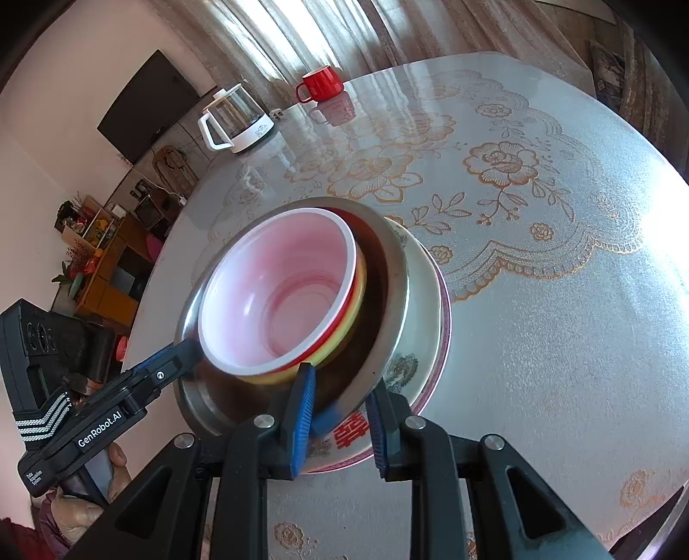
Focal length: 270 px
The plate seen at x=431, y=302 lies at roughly 14.1 cm from the camera.
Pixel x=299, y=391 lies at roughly 9.6 cm from the camera.
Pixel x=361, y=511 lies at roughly 13.2 cm from the camera.
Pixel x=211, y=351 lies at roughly 14.4 cm from the camera.
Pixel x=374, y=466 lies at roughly 14.5 cm from the camera.
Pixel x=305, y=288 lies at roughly 19.6 cm from the camera.
